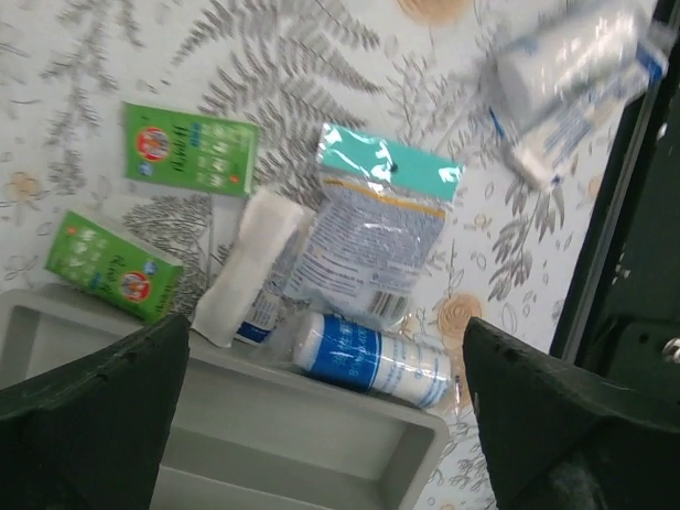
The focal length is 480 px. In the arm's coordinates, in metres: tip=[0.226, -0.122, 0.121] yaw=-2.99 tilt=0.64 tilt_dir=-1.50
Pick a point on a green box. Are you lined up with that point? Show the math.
Green box: pixel (189, 151)
Spot straight below the gripper: (314, 264)
Gap right in the image ≈ -0.057 m
Gap up in the image ≈ 0.054 m
Image right, in the arm's axes = (cos(yaw), sin(yaw)) = (cos(-2.99), sin(-2.99)) = (-0.989, -0.151)
Image up, in the arm's axes = (-sin(yaw), cos(yaw)) = (0.151, -0.989)
Move = gap right · image right + gap up · image up = -0.057 · (-0.989, -0.151) + 0.054 · (0.151, -0.989) = (0.065, -0.045) m
Target = tip + move = (0.226, -0.122) + (0.065, -0.045) = (0.291, -0.167) m
Distance to move = √(0.065² + (-0.045)²) = 0.079 m
Lined up (within 0.02 m)? 0.079 ≥ 0.02, so no
